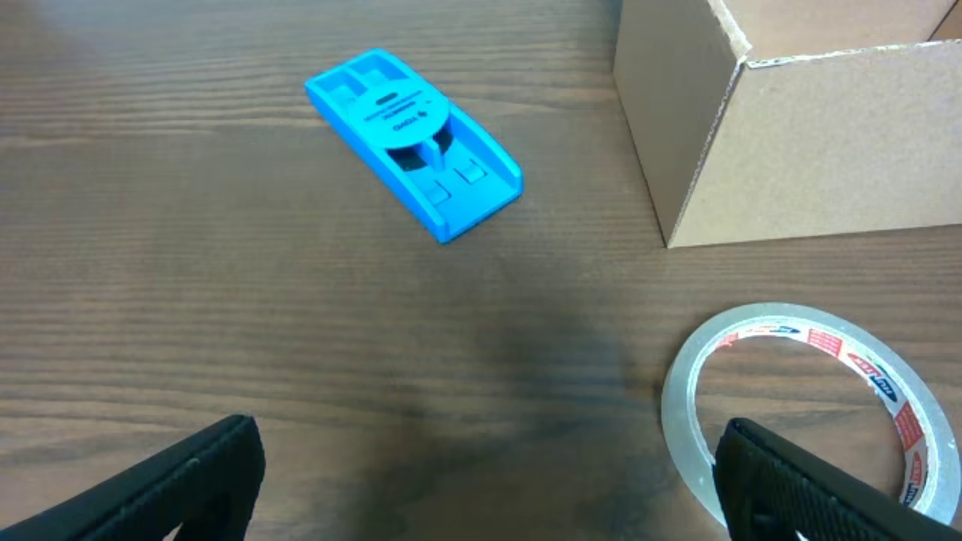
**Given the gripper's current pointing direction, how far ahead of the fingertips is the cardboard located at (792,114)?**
9.9 cm.

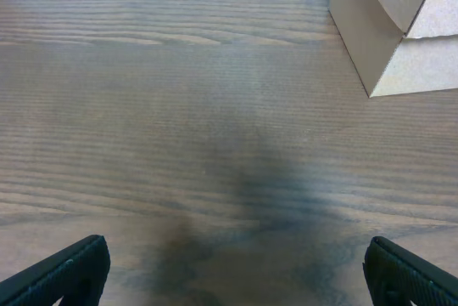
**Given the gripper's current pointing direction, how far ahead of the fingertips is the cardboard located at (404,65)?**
14.6 cm.

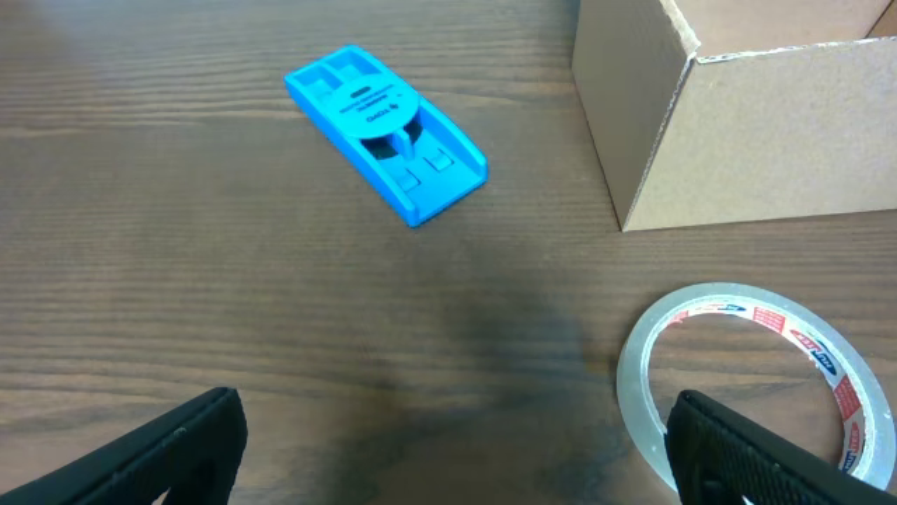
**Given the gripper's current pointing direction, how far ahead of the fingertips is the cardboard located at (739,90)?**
9.5 cm.

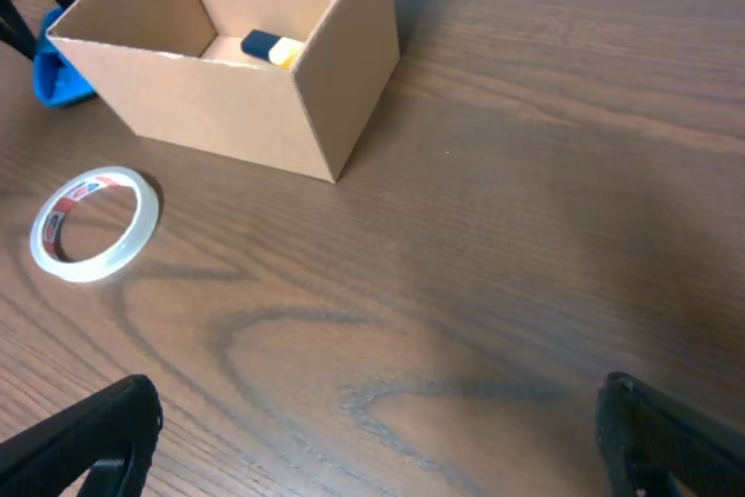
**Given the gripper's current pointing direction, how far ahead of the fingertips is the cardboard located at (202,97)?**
22.5 cm.

